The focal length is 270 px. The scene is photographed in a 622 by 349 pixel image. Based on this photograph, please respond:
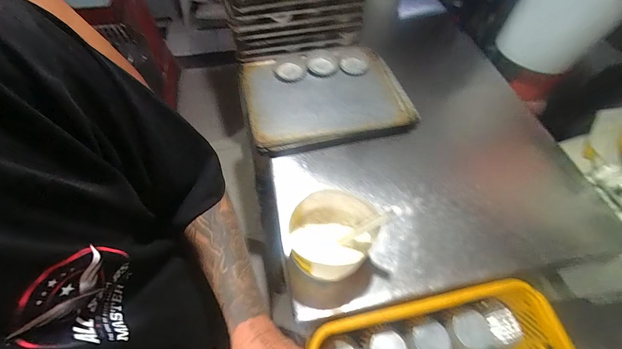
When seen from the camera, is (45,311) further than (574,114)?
No

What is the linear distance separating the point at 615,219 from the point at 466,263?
1.494ft

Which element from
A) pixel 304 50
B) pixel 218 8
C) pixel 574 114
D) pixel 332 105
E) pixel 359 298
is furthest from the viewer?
pixel 218 8

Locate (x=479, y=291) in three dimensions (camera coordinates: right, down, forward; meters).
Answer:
(0.362, 0.251, 0.583)

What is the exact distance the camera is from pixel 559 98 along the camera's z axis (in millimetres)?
1304

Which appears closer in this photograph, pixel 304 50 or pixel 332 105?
pixel 332 105

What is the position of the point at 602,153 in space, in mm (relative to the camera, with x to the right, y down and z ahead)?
(870, -62, 811)

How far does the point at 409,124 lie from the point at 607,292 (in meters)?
0.835

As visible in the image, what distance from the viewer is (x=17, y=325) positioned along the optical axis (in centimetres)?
17.9

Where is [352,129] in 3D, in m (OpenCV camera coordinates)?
(0.117, -0.128, 0.762)

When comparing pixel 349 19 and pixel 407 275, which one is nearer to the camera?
pixel 407 275

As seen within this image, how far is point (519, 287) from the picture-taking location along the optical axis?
1.932ft

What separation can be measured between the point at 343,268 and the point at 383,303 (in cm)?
12.1

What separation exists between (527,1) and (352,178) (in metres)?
0.939

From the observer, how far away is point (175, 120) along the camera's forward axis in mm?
318

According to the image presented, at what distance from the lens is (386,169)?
2.451 feet

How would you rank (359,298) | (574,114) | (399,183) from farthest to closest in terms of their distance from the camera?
(574,114) > (399,183) > (359,298)

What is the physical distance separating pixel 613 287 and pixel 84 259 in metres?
1.300

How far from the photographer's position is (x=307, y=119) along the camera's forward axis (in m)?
0.779

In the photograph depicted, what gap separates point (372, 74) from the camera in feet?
2.902

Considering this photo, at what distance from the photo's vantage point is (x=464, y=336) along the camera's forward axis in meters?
0.588

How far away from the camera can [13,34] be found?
168 mm

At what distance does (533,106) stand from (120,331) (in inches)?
57.05
